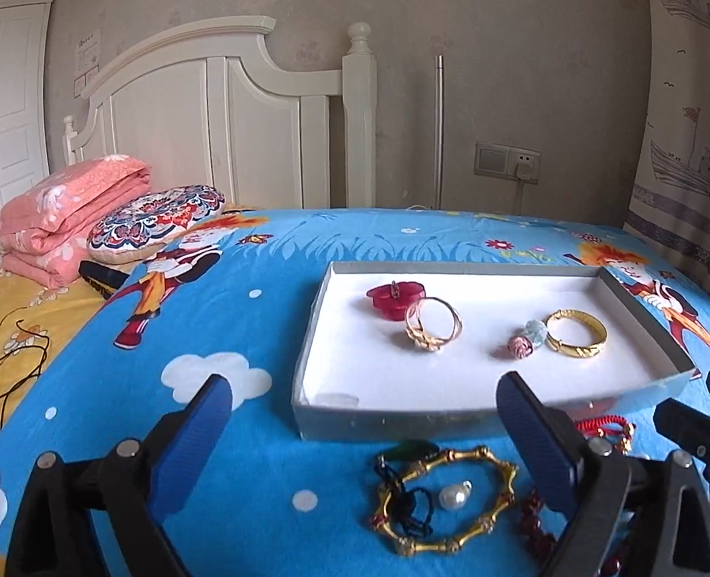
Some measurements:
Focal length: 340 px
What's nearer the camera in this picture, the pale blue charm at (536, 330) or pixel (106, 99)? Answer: pale blue charm at (536, 330)
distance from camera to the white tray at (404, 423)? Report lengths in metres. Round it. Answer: 0.17
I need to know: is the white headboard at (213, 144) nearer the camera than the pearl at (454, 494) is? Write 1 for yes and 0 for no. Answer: 0
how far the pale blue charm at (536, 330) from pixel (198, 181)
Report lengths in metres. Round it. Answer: 1.09
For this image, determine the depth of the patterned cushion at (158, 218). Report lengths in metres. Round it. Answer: 0.63
